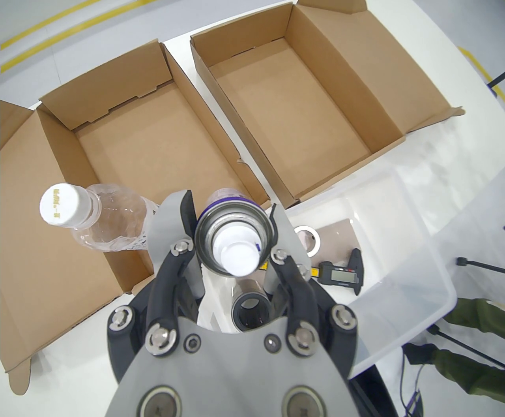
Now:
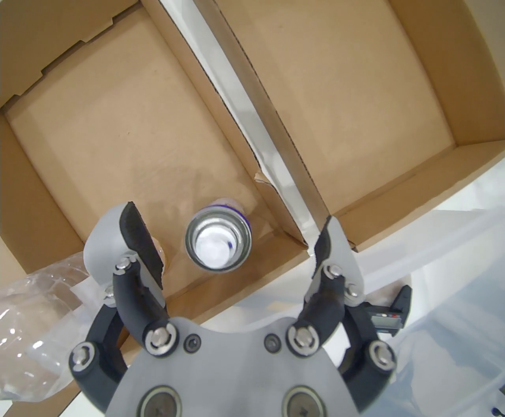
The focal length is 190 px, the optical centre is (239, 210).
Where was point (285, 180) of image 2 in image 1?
[259, 175]
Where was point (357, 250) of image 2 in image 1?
[301, 201]
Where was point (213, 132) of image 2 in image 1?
[213, 147]
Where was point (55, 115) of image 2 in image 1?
[113, 136]
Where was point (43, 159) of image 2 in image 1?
[100, 161]
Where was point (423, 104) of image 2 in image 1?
[343, 130]
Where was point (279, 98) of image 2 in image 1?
[252, 130]
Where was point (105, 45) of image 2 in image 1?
[150, 100]
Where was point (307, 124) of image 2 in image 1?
[270, 143]
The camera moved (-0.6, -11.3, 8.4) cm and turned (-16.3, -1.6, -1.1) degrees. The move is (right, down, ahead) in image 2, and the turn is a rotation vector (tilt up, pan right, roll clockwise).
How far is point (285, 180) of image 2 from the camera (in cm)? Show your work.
In image 1: (259, 175)
Lens distortion: small
Corrected for the turn = (259, 175) rotated by (16.3, 1.6, 1.1) degrees = (268, 115)
Parallax in y = 115 - 180 = -65 px
Pixels from centre = 115 - 210 = -95 px
Depth = (focal length * move down - pixels from centre * move ahead) / parallax = (190 * (-11.3) - (-95) * 8.4) / (-65) = (-2147 - (-798)) / (-65) = -1349 / (-65) = 20.8 cm
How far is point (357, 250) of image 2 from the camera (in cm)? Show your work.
In image 1: (301, 201)
Lens distortion: small
Corrected for the turn = (301, 201) rotated by (16.3, 1.6, 1.1) degrees = (311, 146)
Parallax in y = 146 - 250 = -104 px
Pixels from centre = 146 - 210 = -64 px
Depth = (focal length * move down - pixels from centre * move ahead) / parallax = (190 * (-11.3) - (-64) * 8.4) / (-104) = (-2147 - (-537.6)) / (-104) = -1609.4 / (-104) = 15.5 cm
